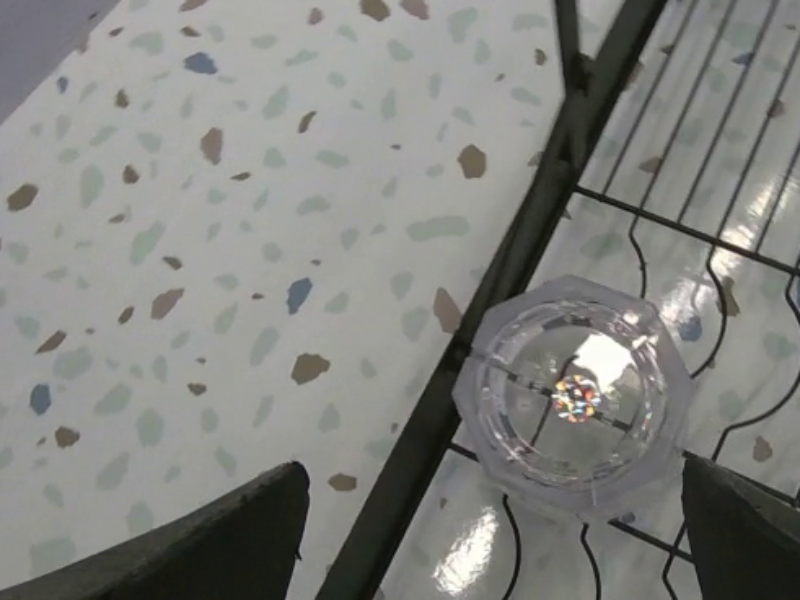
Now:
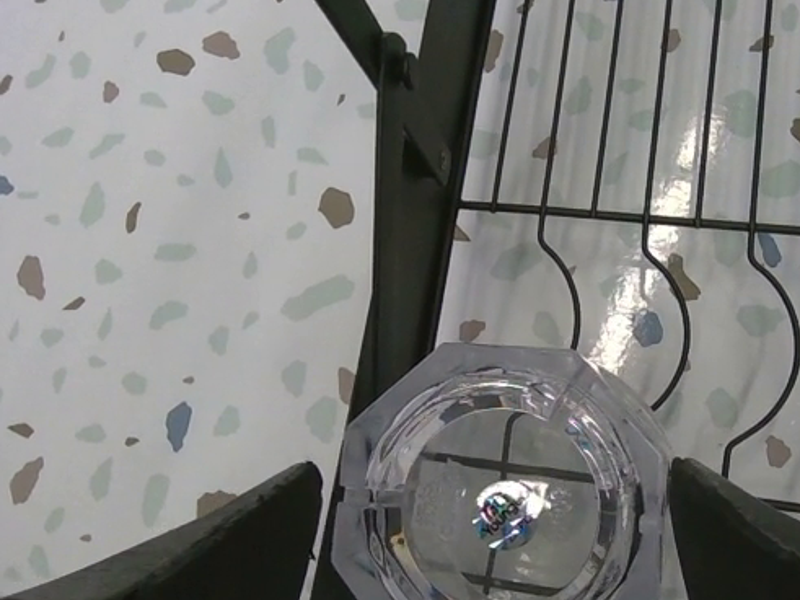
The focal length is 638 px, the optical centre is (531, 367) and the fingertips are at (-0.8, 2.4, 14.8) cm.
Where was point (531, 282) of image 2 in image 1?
[610, 266]
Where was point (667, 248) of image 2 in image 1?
[724, 270]
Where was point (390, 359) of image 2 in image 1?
[501, 285]
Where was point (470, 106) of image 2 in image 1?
[605, 115]
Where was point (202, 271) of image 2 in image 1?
[350, 180]
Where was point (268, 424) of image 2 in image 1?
[369, 315]
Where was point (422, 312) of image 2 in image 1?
[525, 261]
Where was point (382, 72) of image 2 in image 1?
[572, 81]
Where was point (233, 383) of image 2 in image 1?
[351, 275]
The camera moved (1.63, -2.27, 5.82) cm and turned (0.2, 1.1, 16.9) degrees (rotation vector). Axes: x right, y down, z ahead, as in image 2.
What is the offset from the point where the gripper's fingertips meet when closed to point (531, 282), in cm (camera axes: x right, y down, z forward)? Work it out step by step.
Same point in image 1: (610, 266)
Lens distortion: small
Without the rotation = (610, 266) rotated by (-0.2, -1.1, -16.9) degrees = (565, 252)
Parallax in x = 565 − 531 = 34 px
Pixels from centre = 565 − 531 = 34 px
Depth = (focal length × move right − pixels from centre × move ahead) ÷ parallax = (638 × 1.63 − 34 × 5.82) ÷ 34 = (1039.94 − 197.88) ÷ 34 = 842.06 ÷ 34 = 24.8 cm
Right of the camera = (x − centre x) × depth ÷ focal length = (531 − 531) × 24.8 ÷ 638 = 0.0 cm
Down from the camera = (y − centre y) × depth ÷ focal length = (282 − 367) × 24.8 ÷ 638 = -3.3 cm
From the fingertips = (right, down, depth) − fingertips = (0.0, -3.3, 24.8) − (-0.8, 2.4, 14.8) = (0.8, -5.7, 10.0) cm
Between the fingers? no
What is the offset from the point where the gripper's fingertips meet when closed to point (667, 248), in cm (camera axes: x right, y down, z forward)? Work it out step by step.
Same point in image 1: (724, 270)
Lens distortion: small
Without the rotation = (724, 270) rotated by (-0.2, -1.1, -16.9) degrees = (675, 223)
Parallax in y = 223 − 248 = -25 px
Pixels from centre = 223 − 367 = -144 px
Depth = (focal length × move down − pixels from centre × move ahead) ÷ parallax = (638 × (-2.27) − (-144) × 5.82) ÷ (-25) = (-1448.26 − (-838.08)) ÷ (-25) = -610.18 ÷ (-25) = 24.4 cm
Right of the camera = (x − centre x) × depth ÷ focal length = (667 − 531) × 24.4 ÷ 638 = 5.2 cm
Down from the camera = (y − centre y) × depth ÷ focal length = (248 − 367) × 24.4 ÷ 638 = -4.6 cm
From the fingertips = (right, down, depth) − fingertips = (5.2, -4.6, 24.4) − (-0.8, 2.4, 14.8) = (6.0, -7.0, 9.6) cm
Between the fingers? no
